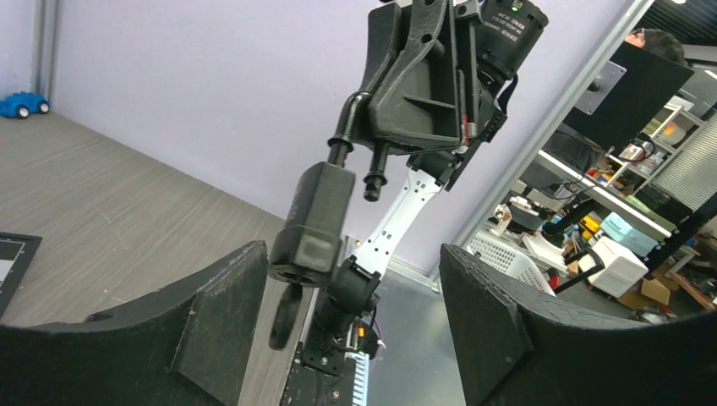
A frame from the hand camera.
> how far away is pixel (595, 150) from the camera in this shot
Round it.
Approx. 0.86 meters
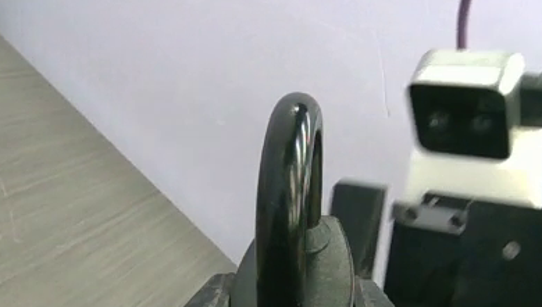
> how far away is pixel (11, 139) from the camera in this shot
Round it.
Approx. 0.77 meters
